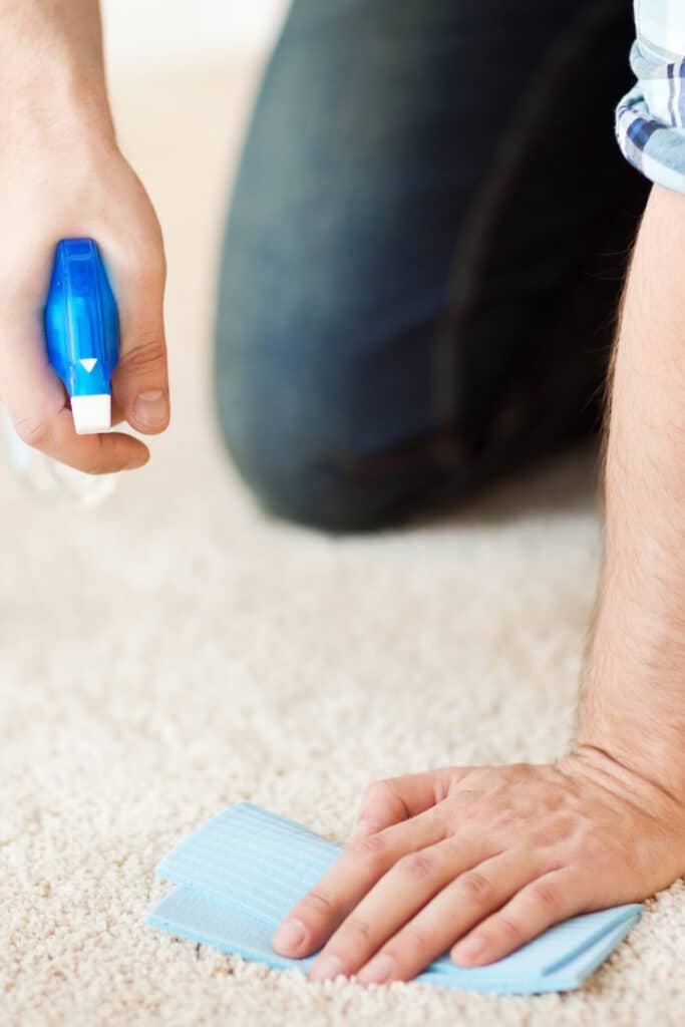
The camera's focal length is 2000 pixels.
Prompt: Which one is deeper in the image, pixel 452,667 or pixel 40,118?
Response: Pixel 452,667

Prompt: Which one is deeper in the image, pixel 153,792 or pixel 78,324?
Response: Pixel 153,792

Prompt: Please report the distance between the lens and the blue spray bottle at 82,332.
Response: 33.3 inches

Prompt: Report the depth value at the light blue cloth at 292,860.
Response: 35.6 inches

